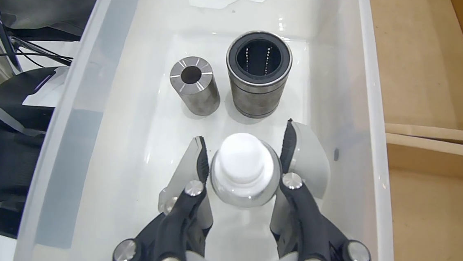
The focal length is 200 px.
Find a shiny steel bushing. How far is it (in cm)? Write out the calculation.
Pixel: (192, 80)
Endpoints: (180, 60), (215, 109)
Apparent size = √((215 - 180)² + (109 - 60)²) = 60 px
Real size ≈ 5.8 cm
Depth = focal length · real size / apparent size = 200 · 5.8 / 60 = 19.3 cm
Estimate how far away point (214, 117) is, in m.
0.216
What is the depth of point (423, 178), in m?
0.193
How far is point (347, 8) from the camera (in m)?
0.152
